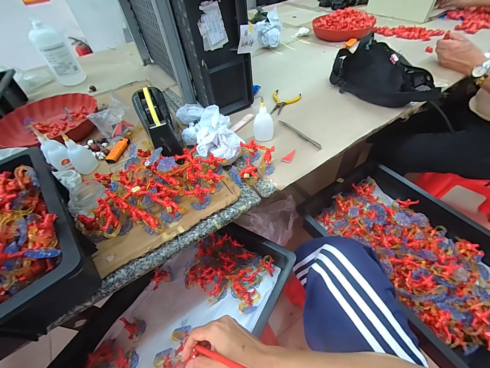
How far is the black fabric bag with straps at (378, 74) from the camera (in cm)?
57.3
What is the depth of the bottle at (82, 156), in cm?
47.7
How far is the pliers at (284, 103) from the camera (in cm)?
60.7
